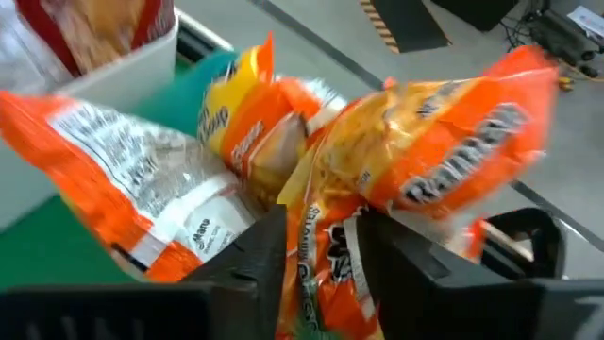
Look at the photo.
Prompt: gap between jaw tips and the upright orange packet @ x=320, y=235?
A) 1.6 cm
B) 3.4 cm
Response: A

